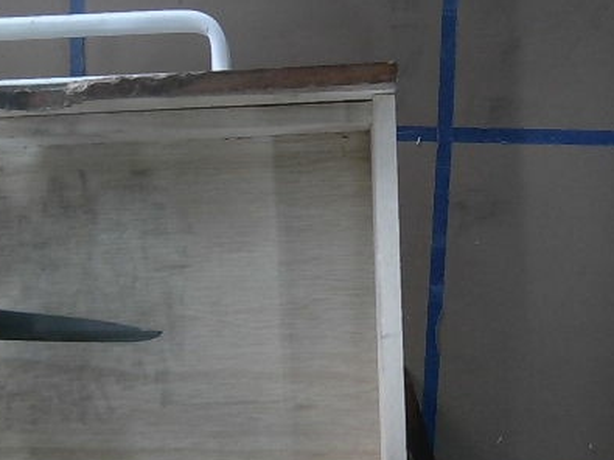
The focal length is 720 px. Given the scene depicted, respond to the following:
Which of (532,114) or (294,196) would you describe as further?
(532,114)

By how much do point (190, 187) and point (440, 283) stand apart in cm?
19.4

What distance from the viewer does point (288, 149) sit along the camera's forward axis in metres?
0.364

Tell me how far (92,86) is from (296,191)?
11.2 centimetres

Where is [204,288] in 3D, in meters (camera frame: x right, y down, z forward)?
(-0.052, 0.030, 0.368)

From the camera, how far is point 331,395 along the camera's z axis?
36.6cm

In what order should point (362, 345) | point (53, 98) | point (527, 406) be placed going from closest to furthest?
point (53, 98) < point (362, 345) < point (527, 406)

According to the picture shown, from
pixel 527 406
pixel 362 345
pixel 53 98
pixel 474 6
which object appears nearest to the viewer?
pixel 53 98

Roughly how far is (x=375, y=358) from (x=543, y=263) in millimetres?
170

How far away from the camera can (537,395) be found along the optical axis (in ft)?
1.592

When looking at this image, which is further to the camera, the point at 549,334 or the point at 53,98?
the point at 549,334

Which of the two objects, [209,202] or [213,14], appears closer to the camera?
[209,202]

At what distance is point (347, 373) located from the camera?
14.38 inches

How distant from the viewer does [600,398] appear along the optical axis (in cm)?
48.3

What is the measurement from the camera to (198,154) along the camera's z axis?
0.367 metres

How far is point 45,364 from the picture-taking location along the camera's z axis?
372 mm

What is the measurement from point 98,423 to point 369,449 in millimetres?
139

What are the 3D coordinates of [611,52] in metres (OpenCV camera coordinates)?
(0.194, -0.113, 0.455)

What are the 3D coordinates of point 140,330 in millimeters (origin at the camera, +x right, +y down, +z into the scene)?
(-84, 51, 369)

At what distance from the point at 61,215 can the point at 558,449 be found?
0.357m

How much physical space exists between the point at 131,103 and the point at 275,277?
0.113 m

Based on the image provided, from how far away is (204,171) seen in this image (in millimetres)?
367

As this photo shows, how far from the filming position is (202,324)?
1.208ft
